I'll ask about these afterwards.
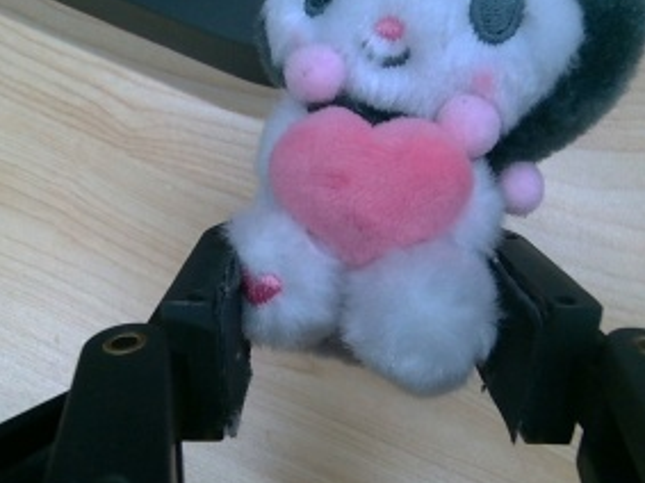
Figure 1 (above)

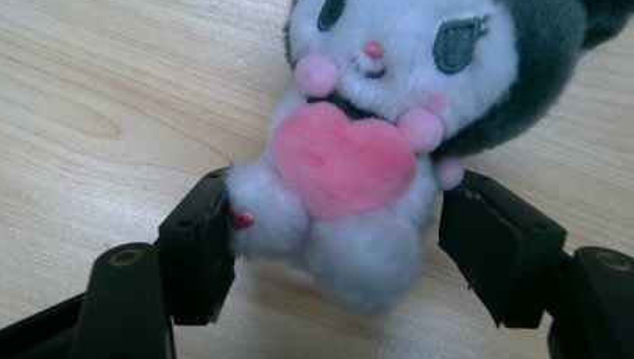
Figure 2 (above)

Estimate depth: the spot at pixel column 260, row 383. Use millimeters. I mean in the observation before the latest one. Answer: 185 millimetres
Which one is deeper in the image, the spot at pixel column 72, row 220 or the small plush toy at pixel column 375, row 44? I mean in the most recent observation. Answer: The spot at pixel column 72, row 220
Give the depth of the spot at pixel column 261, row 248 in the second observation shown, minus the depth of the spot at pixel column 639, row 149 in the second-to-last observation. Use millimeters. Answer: -123 millimetres
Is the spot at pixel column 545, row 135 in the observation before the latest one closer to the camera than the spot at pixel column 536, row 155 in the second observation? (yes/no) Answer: Yes
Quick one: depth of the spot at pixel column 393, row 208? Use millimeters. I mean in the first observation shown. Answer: 67 millimetres
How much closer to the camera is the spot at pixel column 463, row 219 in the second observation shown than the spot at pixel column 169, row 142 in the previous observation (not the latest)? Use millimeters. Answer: 114 millimetres
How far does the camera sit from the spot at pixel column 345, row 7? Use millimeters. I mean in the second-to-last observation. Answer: 69 millimetres
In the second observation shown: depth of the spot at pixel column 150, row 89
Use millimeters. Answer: 119 millimetres
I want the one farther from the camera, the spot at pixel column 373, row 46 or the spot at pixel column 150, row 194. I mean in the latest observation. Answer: The spot at pixel column 150, row 194
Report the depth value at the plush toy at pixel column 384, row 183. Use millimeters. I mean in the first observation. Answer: 66 millimetres
